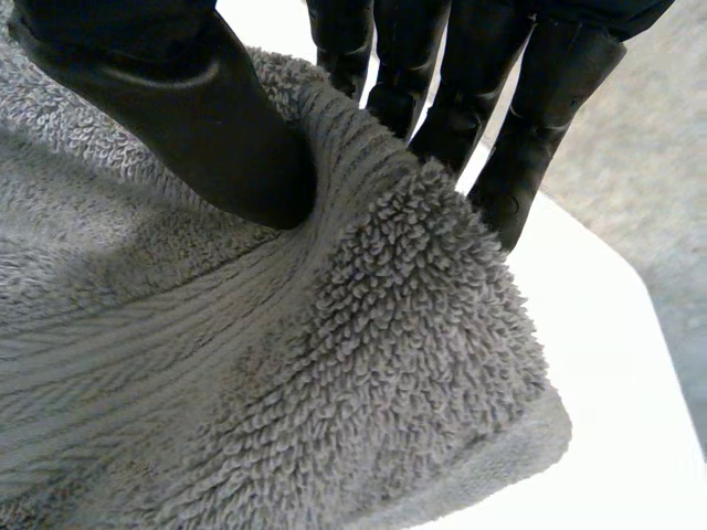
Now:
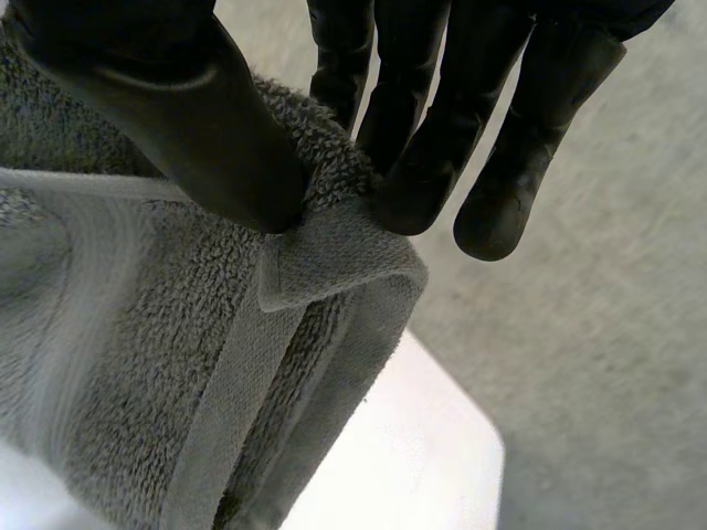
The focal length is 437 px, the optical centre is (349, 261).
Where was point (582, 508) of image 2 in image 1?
out of view
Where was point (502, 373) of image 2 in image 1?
[636, 195]
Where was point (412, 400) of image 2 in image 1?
[540, 233]
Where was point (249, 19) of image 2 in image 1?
out of view
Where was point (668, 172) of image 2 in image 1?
out of view
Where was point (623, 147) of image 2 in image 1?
out of view
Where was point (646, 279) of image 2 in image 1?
out of view
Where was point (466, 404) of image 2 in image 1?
[592, 240]
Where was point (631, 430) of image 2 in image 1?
out of view
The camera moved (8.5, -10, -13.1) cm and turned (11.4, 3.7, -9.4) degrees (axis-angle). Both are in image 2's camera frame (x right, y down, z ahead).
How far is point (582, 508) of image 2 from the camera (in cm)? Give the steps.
In image 1: out of view, so can't triangulate
Estimated depth ≈ 71.6 cm
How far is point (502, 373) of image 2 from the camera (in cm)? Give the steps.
In image 1: (636, 195)
Lens distortion: small
Without the rotation = (636, 195) rotated by (-11.4, -3.7, 9.4) degrees = (597, 327)
Parallax in x = 597 - 502 = 95 px
Pixels from centre = 597 - 349 = 248 px
Depth = (focal length · move right - pixels from centre · move ahead) / parallax = (437 · 8.5 - 248 · (-13.1)) / 95 = (3714.5 - (-3248.8)) / 95 = 6963.3 / 95 = 73.3 cm
